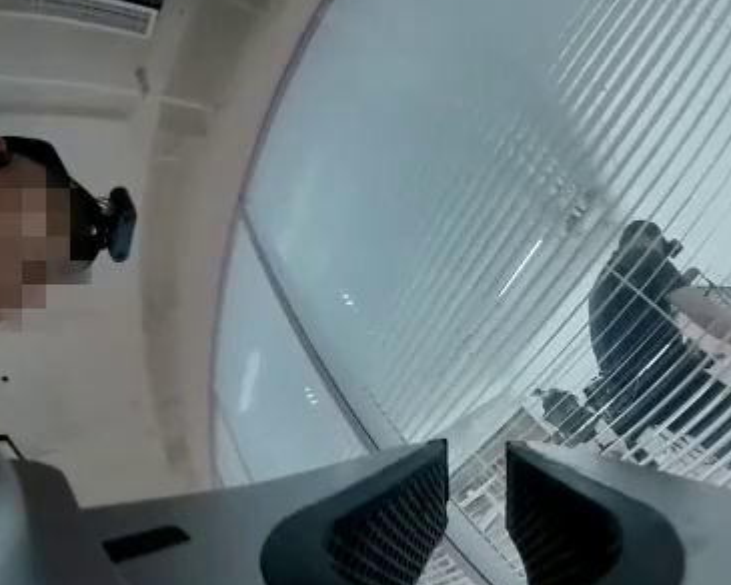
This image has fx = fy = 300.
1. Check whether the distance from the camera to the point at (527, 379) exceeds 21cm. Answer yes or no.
Yes
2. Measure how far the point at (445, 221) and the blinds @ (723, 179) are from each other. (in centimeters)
Approx. 39.4cm
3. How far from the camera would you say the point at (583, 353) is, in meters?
Approx. 0.312m
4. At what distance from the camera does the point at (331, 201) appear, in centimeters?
Approx. 70.1cm
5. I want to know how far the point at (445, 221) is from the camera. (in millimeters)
Approx. 468mm
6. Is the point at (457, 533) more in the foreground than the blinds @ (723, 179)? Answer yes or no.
No
